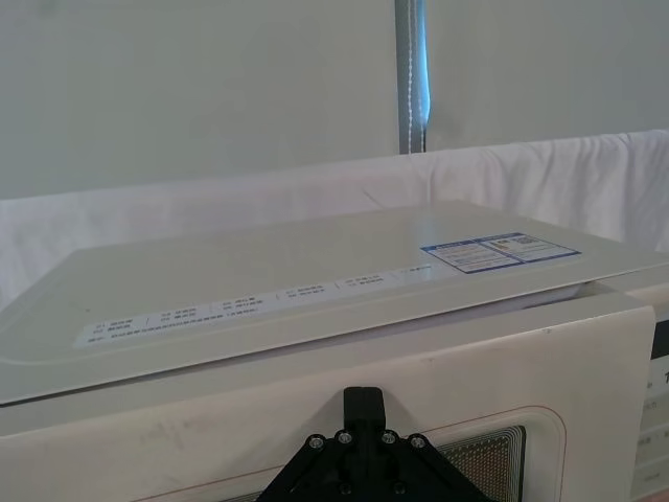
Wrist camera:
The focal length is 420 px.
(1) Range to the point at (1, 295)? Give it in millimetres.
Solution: Estimated at 449 millimetres.
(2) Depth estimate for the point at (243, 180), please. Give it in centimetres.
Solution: 50.0 centimetres, roughly.
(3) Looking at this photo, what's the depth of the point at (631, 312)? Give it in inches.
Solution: Approximately 8.0 inches.
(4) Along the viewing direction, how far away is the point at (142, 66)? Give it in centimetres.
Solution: About 67.0 centimetres.
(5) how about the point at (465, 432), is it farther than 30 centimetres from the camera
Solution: Nope
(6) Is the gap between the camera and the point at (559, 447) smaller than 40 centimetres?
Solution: Yep
